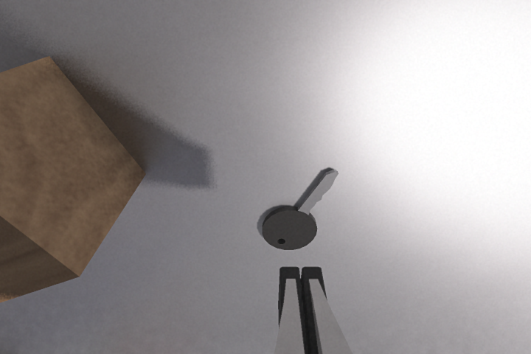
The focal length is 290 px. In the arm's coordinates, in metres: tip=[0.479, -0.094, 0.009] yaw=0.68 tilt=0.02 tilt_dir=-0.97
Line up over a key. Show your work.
Key: at (296, 219)
Going straight down, the gripper lands at: (290, 196)
Gap right in the picture: about 0.004 m
Gap up in the picture: about -0.011 m
Picture right, in the arm's axes = (cos(yaw), sin(yaw)) = (cos(0.68), sin(0.68)) = (0.778, 0.629)
Picture up, in the arm's axes = (-sin(yaw), cos(yaw)) = (-0.629, 0.778)
Move = gap right * picture right + gap up * picture up = 0.004 * (0.778, 0.629) + (-0.011) * (-0.629, 0.778) = (0.010, -0.006) m
New position = tip + move = (0.479, -0.094) + (0.010, -0.006) = (0.489, -0.100) m
Length of the move = sqrt(0.010^2 + (-0.006)^2) = 0.012 m
Already lined up (within 0.02 m)? 0.012 < 0.02, so yes
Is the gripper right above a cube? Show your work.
Cube: at (35, 183)
Going straight down, the gripper lands at: (290, 196)
Gap right in the picture: about -0.072 m
Gap up in the picture: about 0.035 m
Picture right, in the arm's axes = (cos(yaw), sin(yaw)) = (cos(0.68), sin(0.68)) = (0.778, 0.629)
Picture up, in the arm's axes = (-sin(yaw), cos(yaw)) = (-0.629, 0.778)
Move = gap right * picture right + gap up * picture up = -0.072 * (0.778, 0.629) + 0.035 * (-0.629, 0.778) = (-0.078, -0.018) m
New position = tip + move = (0.479, -0.094) + (-0.078, -0.018) = (0.401, -0.112) m
Length of the move = sqrt((-0.078)^2 + (-0.018)^2) = 0.080 m
Lined up (within 0.02 m)? 0.080 >= 0.02, so no
